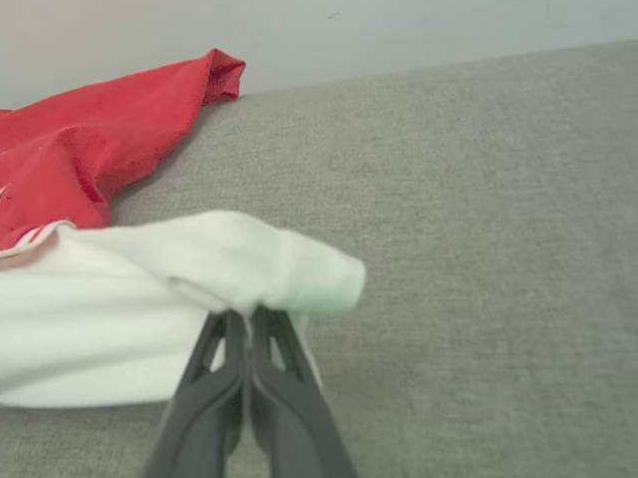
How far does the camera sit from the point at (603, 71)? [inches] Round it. 10 inches
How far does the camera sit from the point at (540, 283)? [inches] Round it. 7 inches
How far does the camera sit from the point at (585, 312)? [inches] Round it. 6 inches
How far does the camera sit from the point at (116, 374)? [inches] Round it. 4 inches
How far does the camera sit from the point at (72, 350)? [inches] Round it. 4 inches
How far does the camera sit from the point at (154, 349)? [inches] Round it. 4 inches
